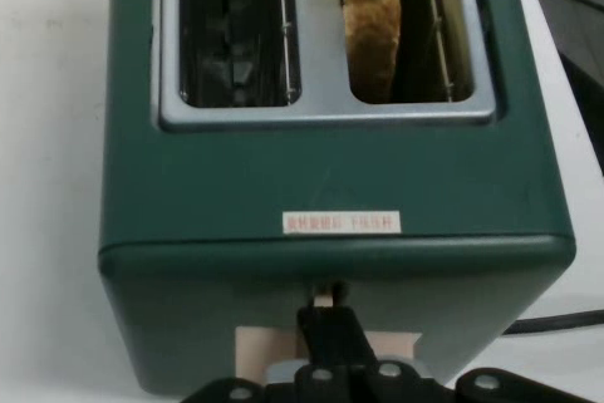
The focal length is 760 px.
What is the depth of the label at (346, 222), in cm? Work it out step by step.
True span ≈ 3.0 cm
Endpoints: (283, 222), (399, 222)
Apparent span = 399 − 283 = 116 px
Depth = focal length × true span ÷ apparent span = 760 × 3.0 ÷ 116 = 19.7 cm
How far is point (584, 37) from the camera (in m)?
1.106
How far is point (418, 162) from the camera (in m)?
0.202
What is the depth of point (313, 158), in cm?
20.3
